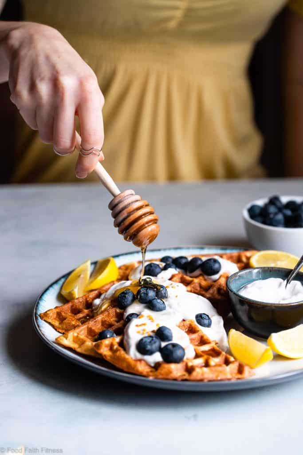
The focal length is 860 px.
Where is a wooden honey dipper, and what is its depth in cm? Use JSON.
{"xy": [130, 212], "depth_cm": 67.7}
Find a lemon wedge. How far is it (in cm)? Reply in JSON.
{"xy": [248, 349], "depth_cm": 63.4}
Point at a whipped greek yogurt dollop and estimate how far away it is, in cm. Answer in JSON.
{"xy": [168, 319], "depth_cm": 64.9}
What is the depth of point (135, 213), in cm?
67.4
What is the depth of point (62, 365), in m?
0.669
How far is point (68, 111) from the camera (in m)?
0.673
